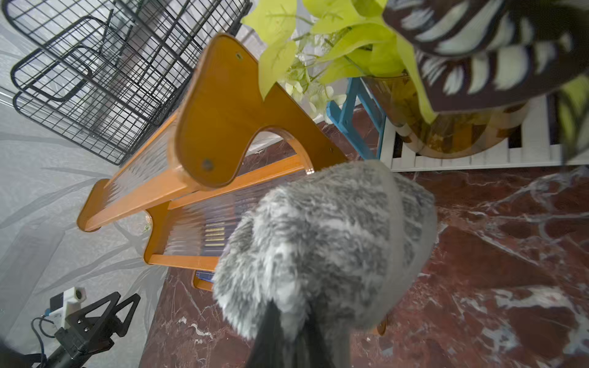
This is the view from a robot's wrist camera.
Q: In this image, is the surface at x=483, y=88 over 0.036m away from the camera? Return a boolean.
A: True
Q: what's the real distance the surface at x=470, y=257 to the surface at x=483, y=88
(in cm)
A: About 25cm.
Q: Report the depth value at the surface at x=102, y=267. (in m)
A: Depth: 0.69m.
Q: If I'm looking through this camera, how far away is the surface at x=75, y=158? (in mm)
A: The surface at x=75, y=158 sits about 690mm away.
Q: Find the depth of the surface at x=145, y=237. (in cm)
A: 80cm or so.
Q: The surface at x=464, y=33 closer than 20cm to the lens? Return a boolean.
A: True
